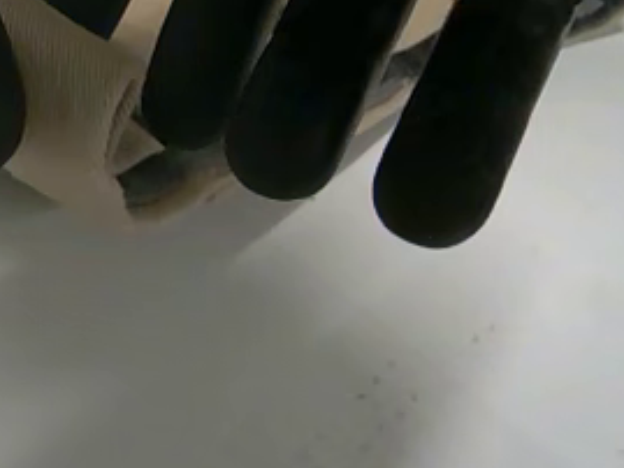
From where the picture was taken, the spot at pixel <59, 408> is about 15.0 centimetres away.
The Euclidean distance from the spot at pixel <59, 408> to the spot at pixel <488, 52> measures 8.8 centimetres.
Depth-wise, the spot at pixel <328, 404> exceeds the spot at pixel <49, 466> by 3.4 centimetres.
Of the spot at pixel <488, 52> and the spot at pixel <45, 434>, the camera is farther from the spot at pixel <45, 434>.
The spot at pixel <492, 344> is at a depth of 20.8 centimetres.
